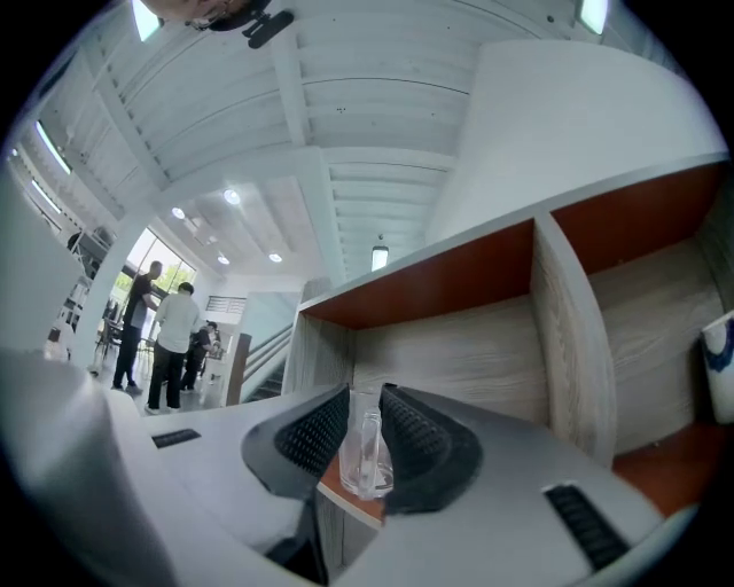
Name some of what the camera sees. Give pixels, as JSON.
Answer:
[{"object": "divider", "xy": [574, 345]}, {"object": "cup", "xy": [366, 455]}]

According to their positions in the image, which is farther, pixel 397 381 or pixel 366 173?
pixel 366 173

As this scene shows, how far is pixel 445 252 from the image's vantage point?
127 mm

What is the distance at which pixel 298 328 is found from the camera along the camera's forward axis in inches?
10.09

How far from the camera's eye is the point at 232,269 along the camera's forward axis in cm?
507.2

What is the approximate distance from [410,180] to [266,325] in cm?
354.2

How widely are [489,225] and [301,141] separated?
162.2cm

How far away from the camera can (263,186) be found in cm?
252.8

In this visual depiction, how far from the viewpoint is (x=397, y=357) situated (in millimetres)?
263

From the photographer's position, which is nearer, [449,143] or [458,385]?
[458,385]

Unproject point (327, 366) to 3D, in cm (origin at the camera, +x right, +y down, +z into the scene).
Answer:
(-6.7, 11.8, 27.4)

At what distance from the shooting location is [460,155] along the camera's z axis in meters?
1.068

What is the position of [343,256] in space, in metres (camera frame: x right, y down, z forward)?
(-0.385, -0.629, 2.692)

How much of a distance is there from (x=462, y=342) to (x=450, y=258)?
131mm

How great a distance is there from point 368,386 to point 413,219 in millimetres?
2117

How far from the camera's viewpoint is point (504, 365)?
16.1cm

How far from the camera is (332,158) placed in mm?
1214

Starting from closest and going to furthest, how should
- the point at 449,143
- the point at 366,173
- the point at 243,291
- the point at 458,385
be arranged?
the point at 458,385 < the point at 449,143 < the point at 366,173 < the point at 243,291
